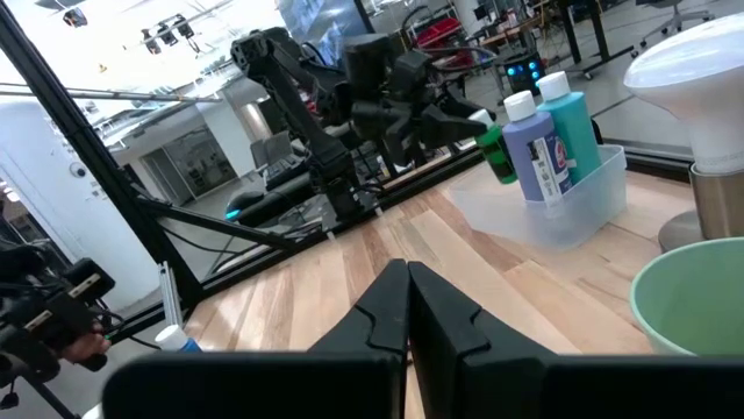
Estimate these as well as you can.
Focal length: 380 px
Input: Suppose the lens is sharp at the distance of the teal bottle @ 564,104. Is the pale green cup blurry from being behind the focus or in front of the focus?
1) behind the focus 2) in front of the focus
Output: 2) in front of the focus
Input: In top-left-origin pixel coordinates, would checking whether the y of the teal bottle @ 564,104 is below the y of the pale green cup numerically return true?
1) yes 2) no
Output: 1) yes
